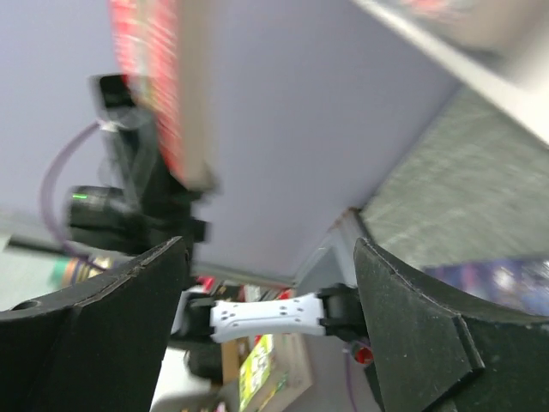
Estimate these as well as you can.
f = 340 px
the point at column 147, row 120 depth	219 millimeters.
the point at column 244, row 164 camera depth	716 millimeters.
closer to camera (the point at column 63, row 275 vs the point at column 184, row 138)	The point at column 184, row 138.
the point at column 75, row 322 depth (from camera)	70 millimeters.
depth to the point at column 217, row 269	895 millimeters.
distance from the point at column 75, row 322 to the point at column 63, row 275	3046 millimeters.
distance between the point at column 217, row 269 and the point at column 244, row 164	325 millimeters.
